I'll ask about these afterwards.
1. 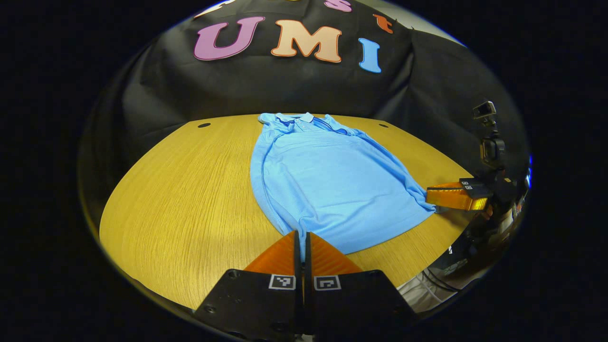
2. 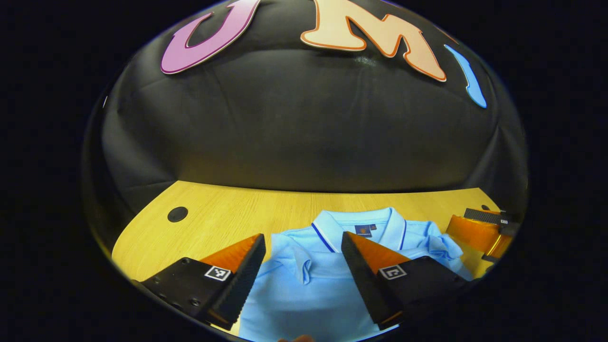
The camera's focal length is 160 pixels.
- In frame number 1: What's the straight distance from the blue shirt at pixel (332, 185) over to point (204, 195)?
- about 0.184 meters
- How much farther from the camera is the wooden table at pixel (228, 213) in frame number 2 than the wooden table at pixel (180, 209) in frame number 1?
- 0.104 meters
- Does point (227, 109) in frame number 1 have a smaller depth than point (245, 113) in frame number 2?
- no
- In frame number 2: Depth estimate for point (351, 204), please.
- about 0.286 meters
